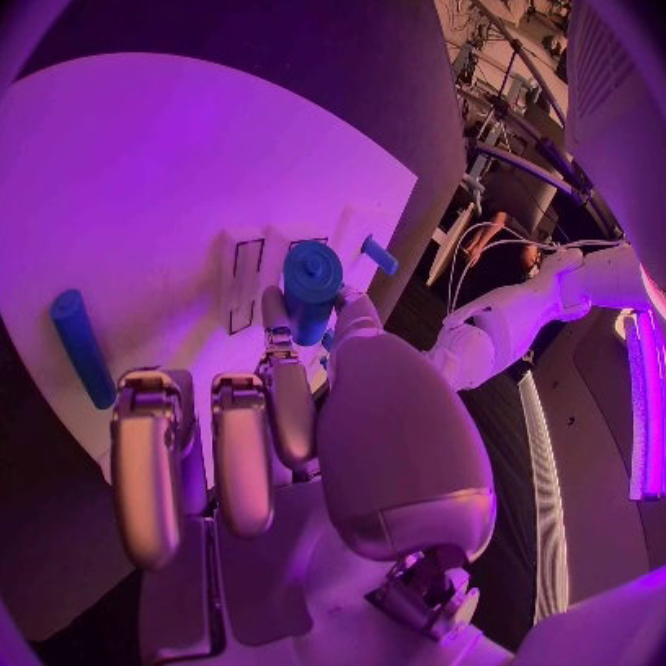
viewer distance to pixel (167, 172) = 64 mm.
d(pixel (213, 315), pixel (242, 345)) = 46 mm.
pixel (382, 217) ↔ pixel (485, 423) distance = 1965 mm.
proximity winner pixel (485, 423) vs pixel (242, 345) = Pixel (242, 345).
pixel (324, 159) depth = 131 mm.
lens-to-pixel (213, 315) distance = 128 mm.
range pixel (324, 159) to pixel (167, 172) = 98 mm.
